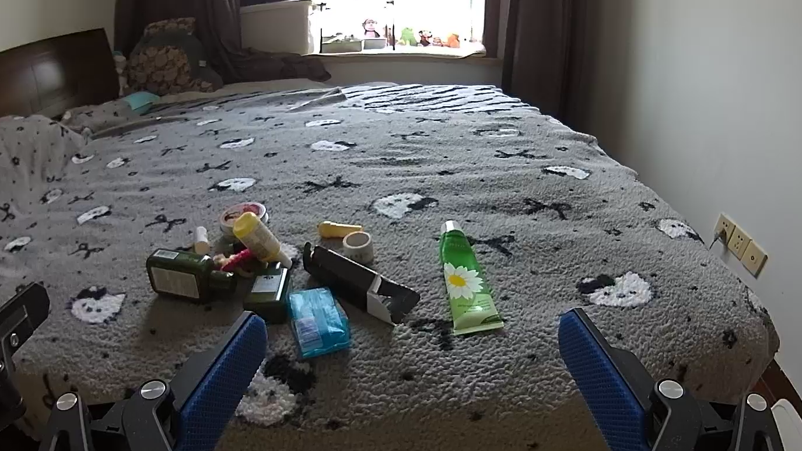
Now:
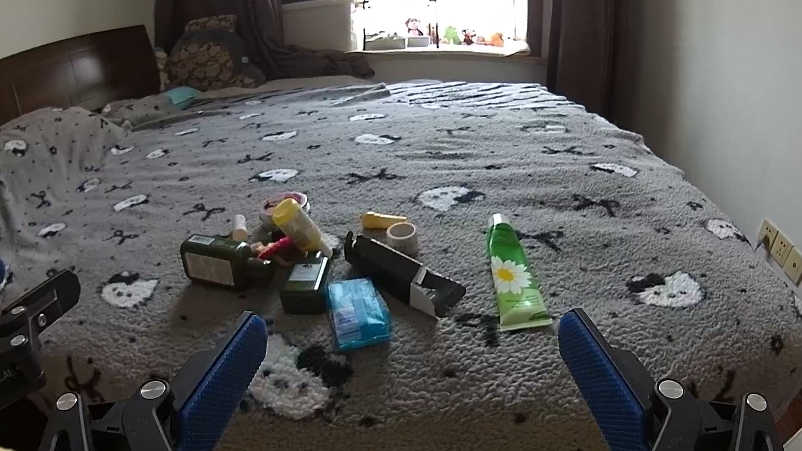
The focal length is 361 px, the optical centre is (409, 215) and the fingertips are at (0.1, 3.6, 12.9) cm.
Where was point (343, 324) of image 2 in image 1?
[305, 333]
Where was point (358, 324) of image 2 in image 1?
[319, 333]
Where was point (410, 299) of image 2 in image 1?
[367, 307]
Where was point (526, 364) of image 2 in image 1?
[480, 366]
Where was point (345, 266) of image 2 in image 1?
[304, 276]
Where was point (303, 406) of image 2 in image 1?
[272, 413]
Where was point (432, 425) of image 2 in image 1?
[394, 425]
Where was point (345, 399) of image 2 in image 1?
[310, 405]
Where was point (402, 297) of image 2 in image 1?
[360, 305]
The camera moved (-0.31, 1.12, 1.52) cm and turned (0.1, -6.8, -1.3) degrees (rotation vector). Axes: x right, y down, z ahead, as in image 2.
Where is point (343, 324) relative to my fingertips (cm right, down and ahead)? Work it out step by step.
In image 1: (305, 333)
Lens distortion: small
Without the rotation = (305, 333) rotated by (-0.1, 6.8, 1.3) degrees = (347, 329)
Parallax in y = 329 − 324 = 5 px, too small to triangulate
Depth by eye ≈ 27.9 cm
Right of the camera ≈ -5.4 cm
Down from the camera ≈ 8.9 cm
From the fingertips = (right, down, depth) − fingertips = (-5.4, 8.9, 27.9) − (0.1, 3.6, 12.9) = (-5.5, 5.3, 15.0) cm
Between the fingers? no
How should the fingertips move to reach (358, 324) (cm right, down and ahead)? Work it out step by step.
In image 1: (319, 333)
Lens distortion: small
Without the rotation = (319, 333) rotated by (-0.1, 6.8, 1.3) degrees = (361, 329)
Parallax in y = 329 − 324 = 5 px, too small to triangulate
Depth by eye ≈ 27.7 cm
Right of the camera ≈ -4.1 cm
Down from the camera ≈ 8.8 cm
From the fingertips = (right, down, depth) − fingertips = (-4.1, 8.8, 27.7) − (0.1, 3.6, 12.9) = (-4.2, 5.2, 14.8) cm
Between the fingers? no
